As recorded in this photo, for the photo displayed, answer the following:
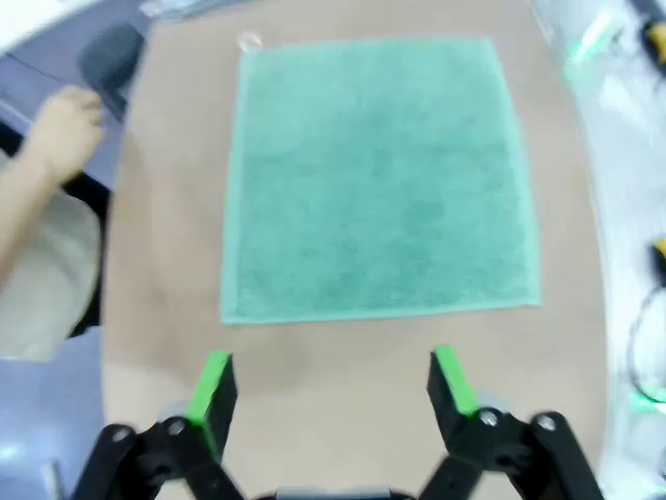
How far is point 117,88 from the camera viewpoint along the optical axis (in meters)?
1.12

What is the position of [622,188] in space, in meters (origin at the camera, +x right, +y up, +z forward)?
(0.494, 0.116, 0.497)

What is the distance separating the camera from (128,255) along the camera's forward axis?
415 millimetres

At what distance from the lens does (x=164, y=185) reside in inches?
16.78

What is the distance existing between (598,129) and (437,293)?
471 mm

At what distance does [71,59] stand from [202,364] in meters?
2.40

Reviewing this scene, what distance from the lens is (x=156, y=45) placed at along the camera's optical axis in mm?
483

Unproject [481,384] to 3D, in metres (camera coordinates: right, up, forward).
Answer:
(0.153, -0.130, 0.348)

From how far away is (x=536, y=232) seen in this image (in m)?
0.37

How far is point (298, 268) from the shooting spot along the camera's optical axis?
38.8cm

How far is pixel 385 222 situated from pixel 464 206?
0.287ft

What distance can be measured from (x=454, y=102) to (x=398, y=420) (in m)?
0.36

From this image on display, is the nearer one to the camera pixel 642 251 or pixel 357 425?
pixel 357 425

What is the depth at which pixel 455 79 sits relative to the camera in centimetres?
41.3

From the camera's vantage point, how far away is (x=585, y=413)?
326mm

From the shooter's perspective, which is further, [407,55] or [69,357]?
[69,357]

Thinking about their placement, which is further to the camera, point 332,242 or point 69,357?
point 69,357

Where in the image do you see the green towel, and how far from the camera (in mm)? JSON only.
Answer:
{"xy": [374, 178], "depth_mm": 398}
